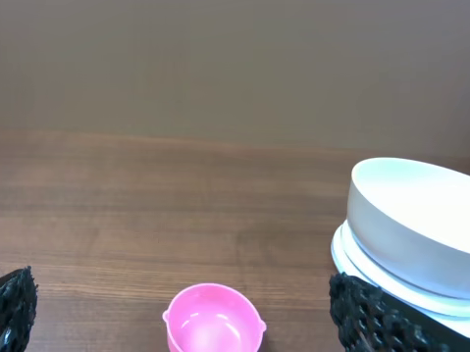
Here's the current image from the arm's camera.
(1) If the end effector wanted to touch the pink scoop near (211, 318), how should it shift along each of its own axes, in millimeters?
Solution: right 18 mm, down 158 mm and forward 121 mm
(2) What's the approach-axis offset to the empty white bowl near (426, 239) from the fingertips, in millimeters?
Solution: approx. 127 mm
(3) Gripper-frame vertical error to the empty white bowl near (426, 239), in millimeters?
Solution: down 79 mm
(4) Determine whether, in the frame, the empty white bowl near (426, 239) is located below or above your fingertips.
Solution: above
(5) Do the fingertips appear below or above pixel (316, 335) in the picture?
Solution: above
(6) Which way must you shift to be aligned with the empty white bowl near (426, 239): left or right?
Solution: right
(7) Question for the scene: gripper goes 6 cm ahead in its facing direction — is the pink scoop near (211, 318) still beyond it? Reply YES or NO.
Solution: YES
